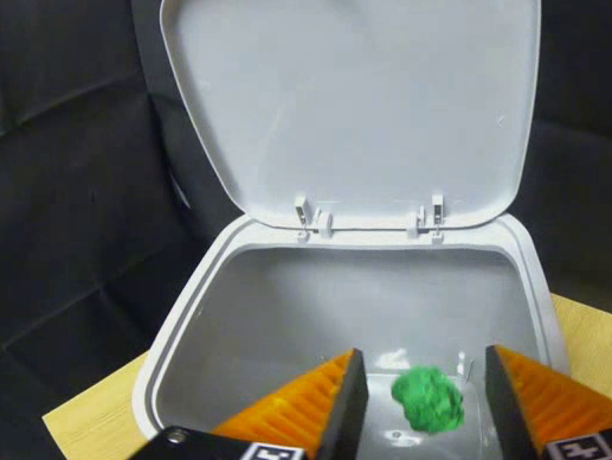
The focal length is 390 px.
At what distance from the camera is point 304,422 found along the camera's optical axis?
0.097 meters

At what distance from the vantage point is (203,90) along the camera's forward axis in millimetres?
214

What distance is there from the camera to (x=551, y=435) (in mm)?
67

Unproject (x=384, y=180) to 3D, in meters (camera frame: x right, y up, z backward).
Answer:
(0.045, 0.033, -0.221)

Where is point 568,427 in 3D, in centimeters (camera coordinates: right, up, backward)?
(6.0, -5.7, -6.8)

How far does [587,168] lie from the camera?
0.327 meters

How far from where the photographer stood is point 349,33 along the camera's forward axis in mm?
170

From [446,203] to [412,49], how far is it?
10.3 cm

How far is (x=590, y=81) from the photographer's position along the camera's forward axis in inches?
10.59

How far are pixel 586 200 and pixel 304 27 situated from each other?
1.211 ft

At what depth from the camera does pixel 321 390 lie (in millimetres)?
116

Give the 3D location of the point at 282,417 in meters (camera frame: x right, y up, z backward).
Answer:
(-0.010, -0.060, -0.100)

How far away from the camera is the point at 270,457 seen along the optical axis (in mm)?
74

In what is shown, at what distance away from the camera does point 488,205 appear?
8.28 inches
